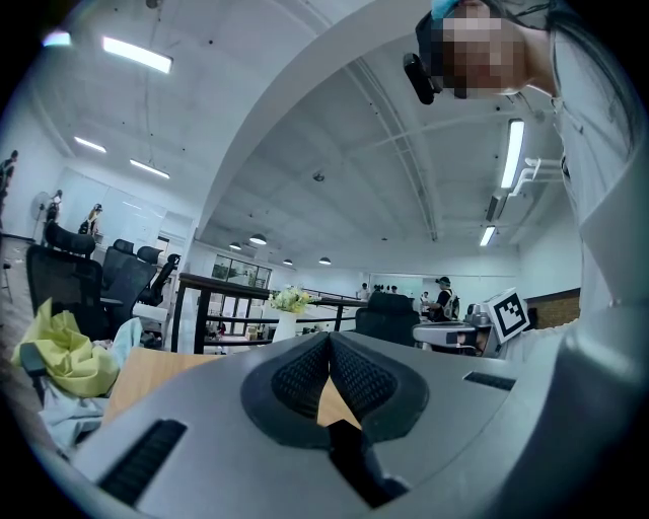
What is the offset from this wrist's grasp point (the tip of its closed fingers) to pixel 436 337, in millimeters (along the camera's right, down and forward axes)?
(159, 66, 78)

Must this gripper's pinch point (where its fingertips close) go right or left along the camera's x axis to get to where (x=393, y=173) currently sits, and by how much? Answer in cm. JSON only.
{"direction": "right", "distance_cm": 145.6}

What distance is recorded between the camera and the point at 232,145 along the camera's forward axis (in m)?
1.084

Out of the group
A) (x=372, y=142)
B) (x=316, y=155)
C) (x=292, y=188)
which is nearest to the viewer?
(x=372, y=142)

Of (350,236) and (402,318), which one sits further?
(350,236)

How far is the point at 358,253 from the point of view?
6269 mm

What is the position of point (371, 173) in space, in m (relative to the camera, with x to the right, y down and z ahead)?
(1.002, -1.846, 3.031)

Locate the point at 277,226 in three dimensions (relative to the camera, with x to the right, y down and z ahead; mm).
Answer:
(-1916, -1270, 5891)

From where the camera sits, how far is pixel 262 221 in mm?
5589

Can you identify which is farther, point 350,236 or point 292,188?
point 350,236

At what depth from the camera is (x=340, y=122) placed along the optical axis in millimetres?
1990

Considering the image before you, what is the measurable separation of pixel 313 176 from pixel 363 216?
8.928 ft

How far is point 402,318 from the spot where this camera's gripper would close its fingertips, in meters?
1.242

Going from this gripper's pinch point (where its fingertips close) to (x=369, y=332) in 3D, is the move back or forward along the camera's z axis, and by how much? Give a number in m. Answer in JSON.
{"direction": "forward", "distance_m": 0.976}

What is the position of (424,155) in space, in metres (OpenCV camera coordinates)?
(1.812, -1.893, 2.225)

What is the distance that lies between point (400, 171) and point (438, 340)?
139.39 inches

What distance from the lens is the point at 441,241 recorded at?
5.004m

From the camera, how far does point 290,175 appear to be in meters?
3.403

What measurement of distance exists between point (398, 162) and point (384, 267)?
157.44 inches

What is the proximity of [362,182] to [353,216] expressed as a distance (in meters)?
1.504

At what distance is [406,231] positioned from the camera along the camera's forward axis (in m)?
5.179

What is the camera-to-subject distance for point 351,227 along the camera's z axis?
5494 mm

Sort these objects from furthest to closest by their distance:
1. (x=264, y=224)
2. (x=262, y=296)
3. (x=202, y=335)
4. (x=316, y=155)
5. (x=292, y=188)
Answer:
(x=264, y=224)
(x=292, y=188)
(x=316, y=155)
(x=262, y=296)
(x=202, y=335)

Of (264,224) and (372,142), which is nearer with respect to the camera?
(372,142)

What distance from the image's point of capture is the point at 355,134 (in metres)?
2.181

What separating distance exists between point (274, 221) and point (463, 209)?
20.178ft

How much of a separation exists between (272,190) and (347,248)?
382.4 cm
